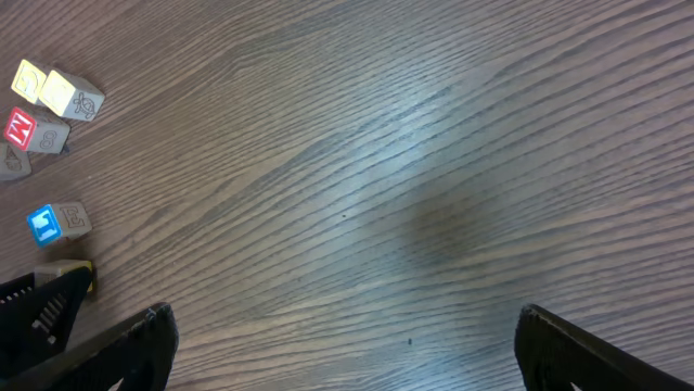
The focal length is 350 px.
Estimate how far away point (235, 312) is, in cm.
30.8
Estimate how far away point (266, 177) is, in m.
0.295
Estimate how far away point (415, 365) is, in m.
0.276
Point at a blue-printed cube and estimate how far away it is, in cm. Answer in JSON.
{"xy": [59, 222], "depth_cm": 30.8}
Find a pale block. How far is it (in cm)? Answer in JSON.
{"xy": [33, 72], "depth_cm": 30.3}
